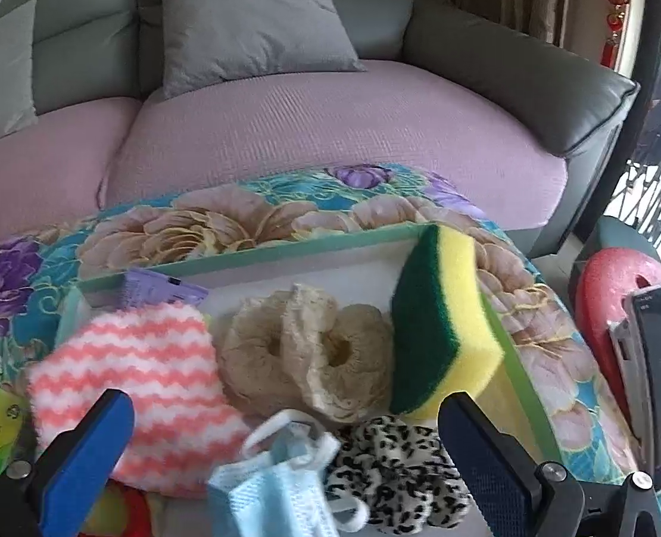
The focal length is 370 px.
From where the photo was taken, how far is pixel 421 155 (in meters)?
0.481

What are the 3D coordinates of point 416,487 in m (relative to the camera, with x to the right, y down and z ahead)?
(0.042, 0.099, 0.143)

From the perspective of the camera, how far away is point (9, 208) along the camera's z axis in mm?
359

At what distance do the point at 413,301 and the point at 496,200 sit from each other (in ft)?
1.448

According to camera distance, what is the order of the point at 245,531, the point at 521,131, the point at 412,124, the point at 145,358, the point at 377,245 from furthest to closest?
1. the point at 521,131
2. the point at 412,124
3. the point at 377,245
4. the point at 145,358
5. the point at 245,531

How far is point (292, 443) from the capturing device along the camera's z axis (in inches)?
5.89

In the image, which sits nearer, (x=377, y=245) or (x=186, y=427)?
(x=186, y=427)

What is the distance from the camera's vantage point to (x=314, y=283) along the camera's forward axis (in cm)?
27.1

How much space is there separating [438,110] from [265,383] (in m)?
0.549

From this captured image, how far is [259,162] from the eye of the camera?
17.14 inches

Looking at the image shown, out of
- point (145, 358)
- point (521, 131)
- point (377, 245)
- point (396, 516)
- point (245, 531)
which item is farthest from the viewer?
point (521, 131)

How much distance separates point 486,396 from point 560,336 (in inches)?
3.70

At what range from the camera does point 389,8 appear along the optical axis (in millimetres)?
839

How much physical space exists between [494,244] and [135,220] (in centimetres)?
35.3

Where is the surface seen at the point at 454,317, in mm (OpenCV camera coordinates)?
(58, 22, 164)

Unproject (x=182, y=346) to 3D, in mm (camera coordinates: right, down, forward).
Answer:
(-84, 45, 195)

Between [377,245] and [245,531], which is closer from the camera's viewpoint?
[245,531]

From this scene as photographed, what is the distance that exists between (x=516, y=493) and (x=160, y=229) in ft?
1.126

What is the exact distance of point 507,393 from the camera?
0.668ft

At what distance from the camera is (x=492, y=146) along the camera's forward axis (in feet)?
1.767

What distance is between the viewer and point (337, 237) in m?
0.272

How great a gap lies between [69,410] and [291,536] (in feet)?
0.420
